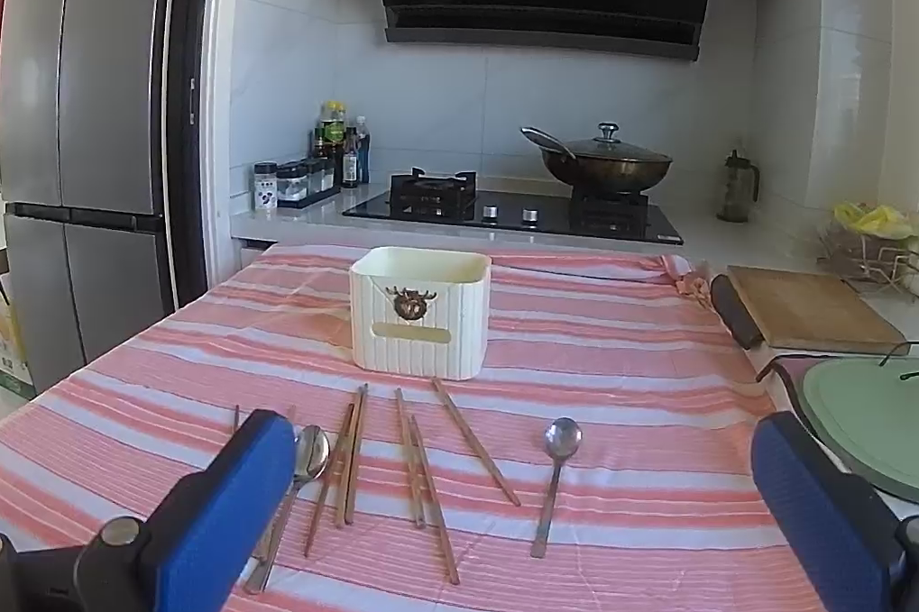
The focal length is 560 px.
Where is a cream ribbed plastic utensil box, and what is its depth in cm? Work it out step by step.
Position in the image: (418, 302)
Endpoints: (351, 308), (487, 317)
Size in pixels = √((487 - 351)² + (317 - 308)²) = 136 px
Real size ≈ 16.3 cm
Depth = focal length · real size / size in pixels = 560 · 16.3 / 136 = 67.1 cm
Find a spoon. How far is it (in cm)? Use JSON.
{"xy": [563, 436], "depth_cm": 52.3}
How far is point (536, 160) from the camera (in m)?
1.622
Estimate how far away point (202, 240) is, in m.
1.086
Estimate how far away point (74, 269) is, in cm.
118.3
